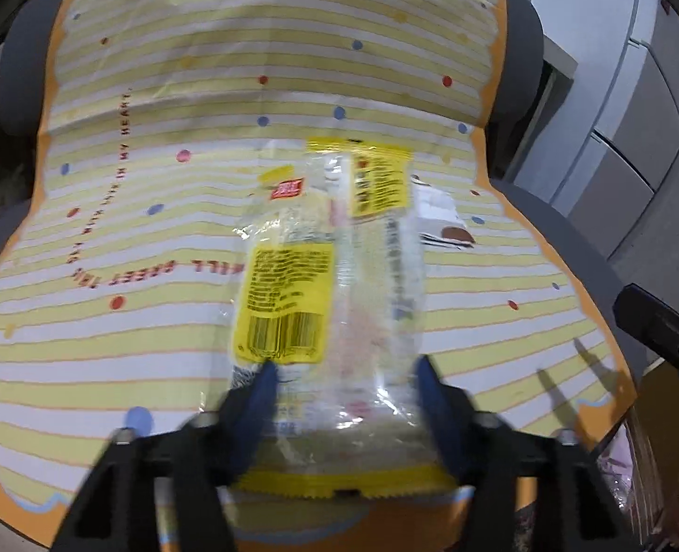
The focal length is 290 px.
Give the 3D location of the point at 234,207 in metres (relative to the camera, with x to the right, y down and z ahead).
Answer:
(-0.076, -0.051, 0.198)

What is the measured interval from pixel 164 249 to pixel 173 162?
0.481 ft

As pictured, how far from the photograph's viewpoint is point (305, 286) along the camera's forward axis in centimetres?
14.6

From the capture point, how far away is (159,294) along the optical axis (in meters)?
0.133

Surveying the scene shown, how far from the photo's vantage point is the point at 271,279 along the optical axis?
148 mm

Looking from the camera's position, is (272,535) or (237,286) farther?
(237,286)

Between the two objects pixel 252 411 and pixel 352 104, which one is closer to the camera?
pixel 252 411

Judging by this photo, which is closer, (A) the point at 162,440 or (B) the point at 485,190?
(A) the point at 162,440

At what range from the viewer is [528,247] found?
0.813ft

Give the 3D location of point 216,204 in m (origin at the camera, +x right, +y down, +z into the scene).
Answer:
(-0.091, -0.054, 0.198)

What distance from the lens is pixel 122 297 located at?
12.9 cm

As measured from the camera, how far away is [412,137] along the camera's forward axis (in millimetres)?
314

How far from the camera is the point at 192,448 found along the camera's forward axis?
0.060m

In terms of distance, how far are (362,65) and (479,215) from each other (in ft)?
0.669

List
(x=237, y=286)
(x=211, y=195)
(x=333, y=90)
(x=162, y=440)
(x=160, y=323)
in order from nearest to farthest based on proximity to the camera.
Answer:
(x=162, y=440) < (x=160, y=323) < (x=237, y=286) < (x=211, y=195) < (x=333, y=90)

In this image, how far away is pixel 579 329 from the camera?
0.178 m

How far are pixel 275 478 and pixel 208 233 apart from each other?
146 millimetres

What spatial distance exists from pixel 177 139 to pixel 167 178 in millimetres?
56

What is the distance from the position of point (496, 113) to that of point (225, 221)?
388mm

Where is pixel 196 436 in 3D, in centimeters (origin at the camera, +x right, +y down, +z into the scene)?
(-4.0, 4.4, 6.4)

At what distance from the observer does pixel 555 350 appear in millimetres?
159

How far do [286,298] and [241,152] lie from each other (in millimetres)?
204

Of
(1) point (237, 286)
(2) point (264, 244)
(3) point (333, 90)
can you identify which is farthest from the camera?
(3) point (333, 90)
